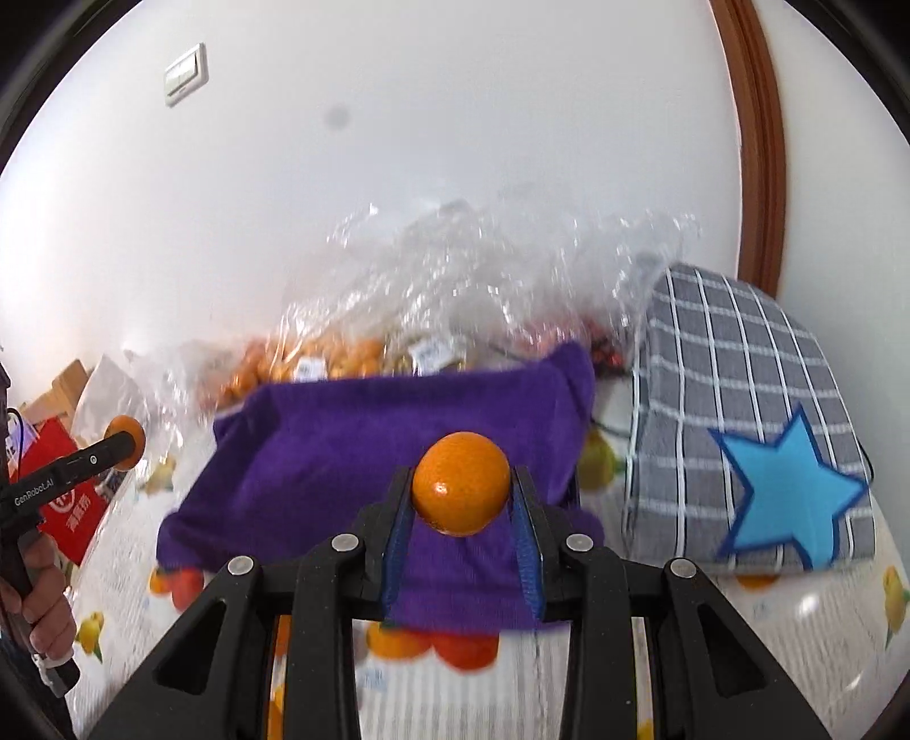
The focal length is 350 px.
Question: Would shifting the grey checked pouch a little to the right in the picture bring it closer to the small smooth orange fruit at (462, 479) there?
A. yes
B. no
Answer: B.

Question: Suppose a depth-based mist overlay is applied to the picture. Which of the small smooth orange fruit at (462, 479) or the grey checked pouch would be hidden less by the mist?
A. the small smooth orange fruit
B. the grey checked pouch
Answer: A.

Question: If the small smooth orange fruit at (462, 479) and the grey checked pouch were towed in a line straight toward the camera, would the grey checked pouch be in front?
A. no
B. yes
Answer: A.

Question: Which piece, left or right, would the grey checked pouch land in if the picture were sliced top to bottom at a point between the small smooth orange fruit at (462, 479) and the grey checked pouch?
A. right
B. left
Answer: A.

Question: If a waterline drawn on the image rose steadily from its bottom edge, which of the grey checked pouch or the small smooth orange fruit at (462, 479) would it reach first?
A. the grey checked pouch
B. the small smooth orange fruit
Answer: B.

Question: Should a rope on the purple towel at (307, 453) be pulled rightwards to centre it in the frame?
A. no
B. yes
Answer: B.

